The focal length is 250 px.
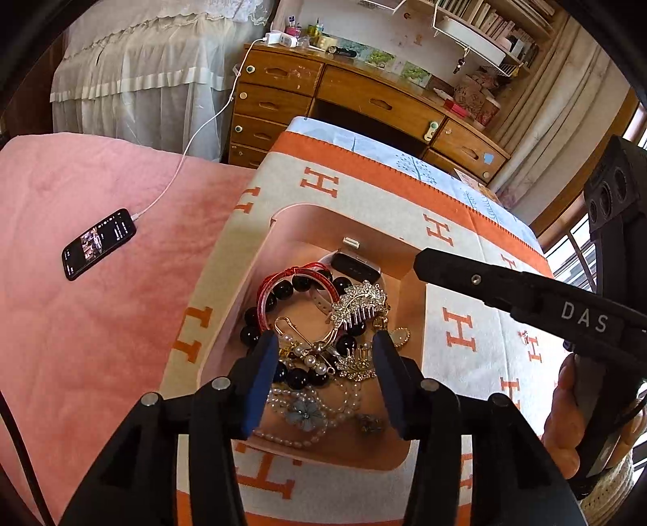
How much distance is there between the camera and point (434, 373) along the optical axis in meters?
0.20

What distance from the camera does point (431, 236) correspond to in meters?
0.30

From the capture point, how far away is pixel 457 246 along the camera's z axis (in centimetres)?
31.2

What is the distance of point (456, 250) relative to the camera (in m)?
0.31

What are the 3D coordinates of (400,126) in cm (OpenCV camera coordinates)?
(30.4, -57.7, 80.9)

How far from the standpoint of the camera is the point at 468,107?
0.90 m

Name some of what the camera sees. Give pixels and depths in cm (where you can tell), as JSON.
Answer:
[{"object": "black phone", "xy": [99, 243]}, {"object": "pink rectangular jewellery box", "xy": [324, 227], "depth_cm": 21.0}, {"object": "pearl pin", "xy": [307, 352], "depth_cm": 16.1}]

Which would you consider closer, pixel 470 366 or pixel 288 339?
pixel 288 339

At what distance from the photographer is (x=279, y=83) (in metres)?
0.75

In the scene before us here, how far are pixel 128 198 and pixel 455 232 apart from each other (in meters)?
0.57

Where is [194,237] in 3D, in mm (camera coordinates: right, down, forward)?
(-199, -58, 350)

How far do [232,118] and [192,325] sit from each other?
1.08m

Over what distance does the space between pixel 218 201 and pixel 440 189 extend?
0.40m

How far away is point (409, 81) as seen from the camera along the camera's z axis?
100.0 cm

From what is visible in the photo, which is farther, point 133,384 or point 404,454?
point 133,384

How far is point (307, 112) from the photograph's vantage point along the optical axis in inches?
33.27

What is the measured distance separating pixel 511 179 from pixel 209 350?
122.0cm

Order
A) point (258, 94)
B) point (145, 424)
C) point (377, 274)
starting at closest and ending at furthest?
1. point (145, 424)
2. point (377, 274)
3. point (258, 94)
